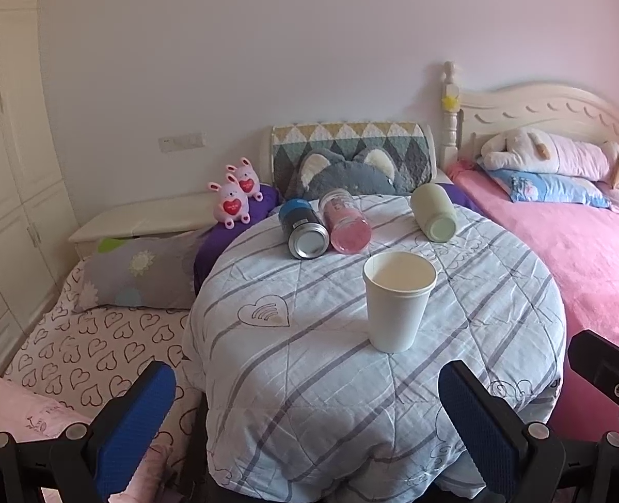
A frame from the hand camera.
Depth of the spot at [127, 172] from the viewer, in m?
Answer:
1.580 meters.
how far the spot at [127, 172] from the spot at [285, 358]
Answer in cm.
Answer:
171.3 centimeters.
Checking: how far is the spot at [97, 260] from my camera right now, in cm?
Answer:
117.3 centimeters.
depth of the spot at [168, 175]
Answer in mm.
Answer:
1587 millimeters.
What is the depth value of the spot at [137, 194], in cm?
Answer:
164.7 centimeters.
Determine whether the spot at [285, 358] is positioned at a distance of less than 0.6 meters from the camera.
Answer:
Yes.
